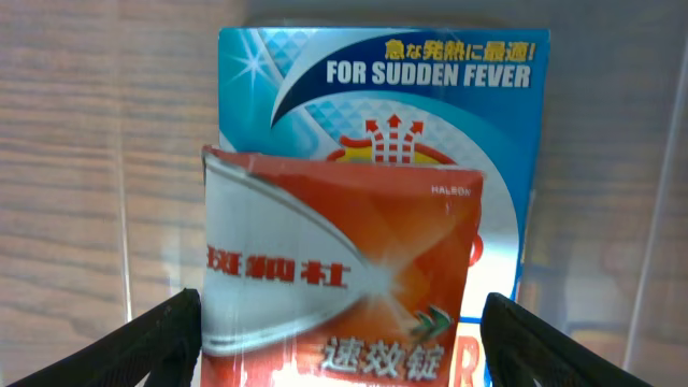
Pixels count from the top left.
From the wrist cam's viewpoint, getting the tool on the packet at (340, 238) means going up.
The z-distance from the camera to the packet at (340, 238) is eighty-six millimetres.
